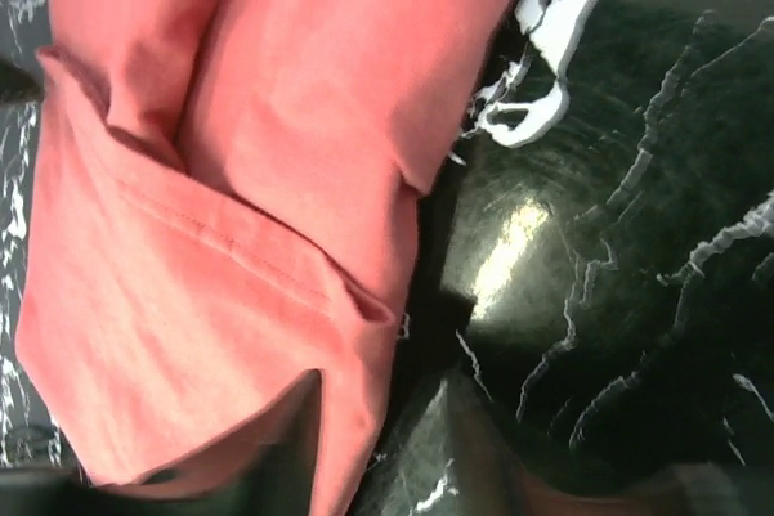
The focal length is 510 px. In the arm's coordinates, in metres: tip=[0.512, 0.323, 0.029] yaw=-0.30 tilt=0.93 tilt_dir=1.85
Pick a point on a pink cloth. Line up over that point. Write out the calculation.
Pink cloth: pixel (242, 151)
Going straight down, the gripper lands at: (387, 378)
Offset right in the picture ≈ -0.055 m
Offset up in the picture ≈ 0.071 m
Picture right, in the arm's axes = (cos(yaw), sin(yaw)) = (cos(-0.30), sin(-0.30)) = (0.955, -0.296)
Picture up, in the arm's axes = (-sin(yaw), cos(yaw)) = (0.296, 0.955)
Move = offset right * picture right + offset up * picture up = -0.055 * (0.955, -0.296) + 0.071 * (0.296, 0.955) = (-0.032, 0.084) m
Goal = tip + move = (0.512, 0.323) + (-0.032, 0.084) = (0.480, 0.407) m
Length of the move = sqrt((-0.032)^2 + 0.084^2) = 0.090 m
Lined up before moving (within 0.02 m)? 0.090 >= 0.02, so no
